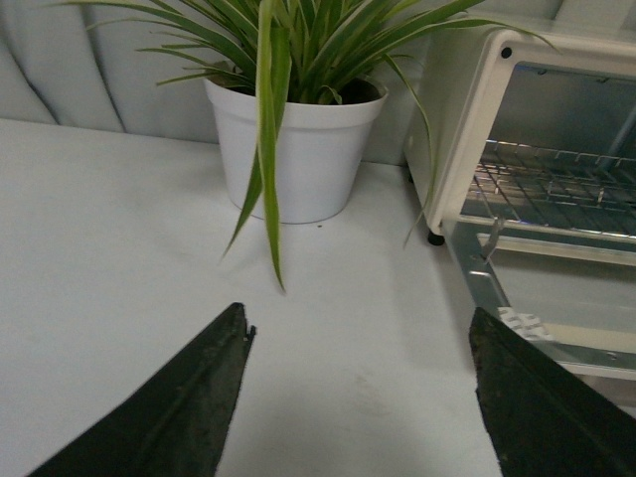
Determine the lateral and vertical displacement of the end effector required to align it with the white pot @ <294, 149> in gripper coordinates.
3.0cm left; 3.6cm down.
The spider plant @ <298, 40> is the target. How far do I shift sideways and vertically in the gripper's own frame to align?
2.6cm left; 4.9cm up.
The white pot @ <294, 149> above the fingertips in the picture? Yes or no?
Yes.
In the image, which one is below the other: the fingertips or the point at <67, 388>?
The point at <67, 388>.
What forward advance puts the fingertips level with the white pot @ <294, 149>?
Around 26.5cm.
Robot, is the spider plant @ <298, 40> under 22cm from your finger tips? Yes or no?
No.
